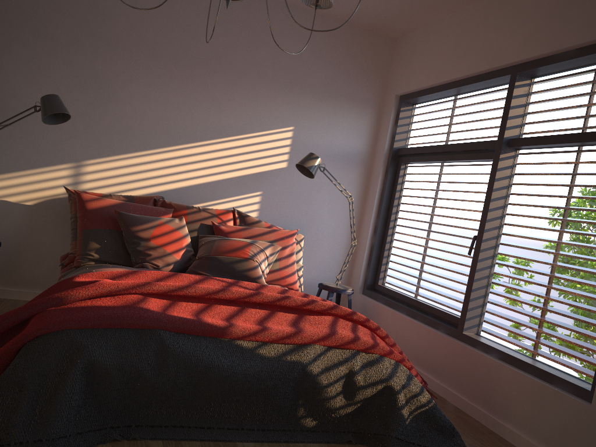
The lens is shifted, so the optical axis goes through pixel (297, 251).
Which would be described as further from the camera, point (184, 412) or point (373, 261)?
point (373, 261)

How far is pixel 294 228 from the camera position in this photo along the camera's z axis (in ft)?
16.2

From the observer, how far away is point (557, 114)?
10.8 feet

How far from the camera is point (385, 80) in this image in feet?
16.5

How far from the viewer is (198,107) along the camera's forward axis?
4474mm

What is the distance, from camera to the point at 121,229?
369cm

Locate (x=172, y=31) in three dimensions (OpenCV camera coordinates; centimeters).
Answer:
(-105, -185, 432)

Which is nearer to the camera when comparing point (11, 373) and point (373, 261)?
point (11, 373)

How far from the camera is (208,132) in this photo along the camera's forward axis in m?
4.54

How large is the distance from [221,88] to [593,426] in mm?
3703

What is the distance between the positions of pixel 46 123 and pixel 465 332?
3295 millimetres

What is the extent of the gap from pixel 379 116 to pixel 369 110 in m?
0.12

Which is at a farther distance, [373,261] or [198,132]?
[373,261]

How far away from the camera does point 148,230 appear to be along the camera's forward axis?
3.71 metres

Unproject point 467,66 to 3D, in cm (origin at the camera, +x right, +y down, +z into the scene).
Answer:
(129, -142, 393)

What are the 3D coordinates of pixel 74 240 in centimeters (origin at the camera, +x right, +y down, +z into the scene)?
(-168, -8, 387)

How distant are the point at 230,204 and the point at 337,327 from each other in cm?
218

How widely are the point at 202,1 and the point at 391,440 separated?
3.77 metres

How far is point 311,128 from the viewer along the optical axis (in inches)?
191

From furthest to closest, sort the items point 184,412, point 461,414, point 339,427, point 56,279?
1. point 56,279
2. point 461,414
3. point 339,427
4. point 184,412

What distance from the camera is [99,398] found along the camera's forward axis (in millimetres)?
2215

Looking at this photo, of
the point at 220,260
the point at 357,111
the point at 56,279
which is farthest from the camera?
the point at 357,111

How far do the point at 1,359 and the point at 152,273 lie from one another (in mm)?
908
